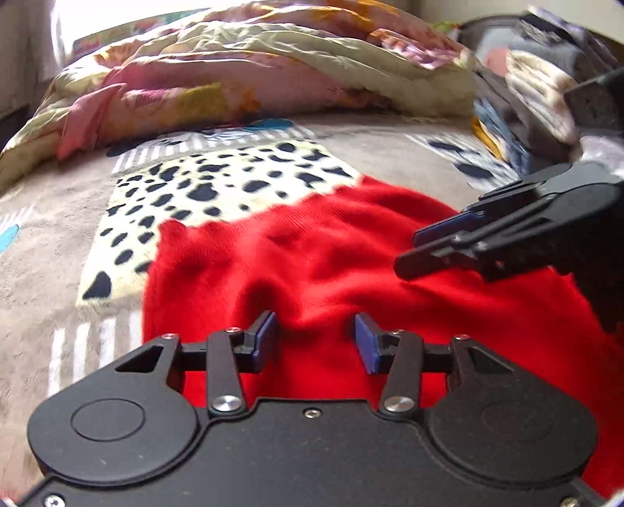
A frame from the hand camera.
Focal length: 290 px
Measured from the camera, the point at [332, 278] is 19.1 centimeters away.
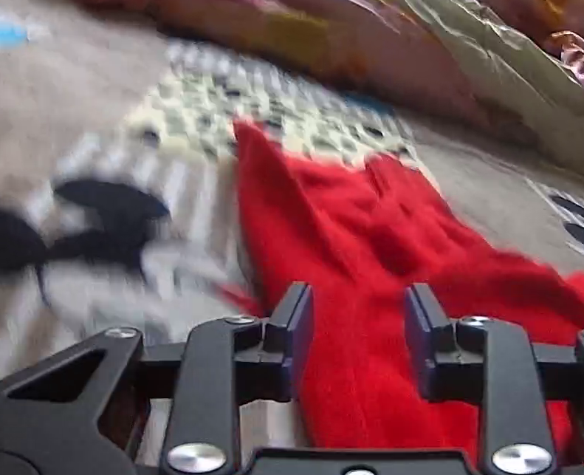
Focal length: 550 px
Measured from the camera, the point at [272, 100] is 62.9 centimeters away.
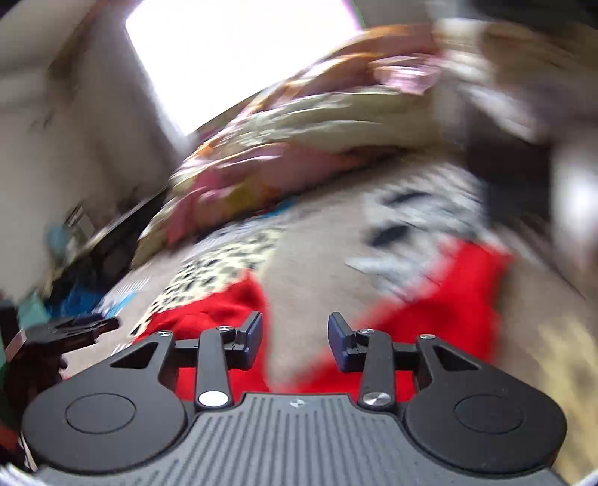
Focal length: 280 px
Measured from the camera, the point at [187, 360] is 8.6 centimeters away.
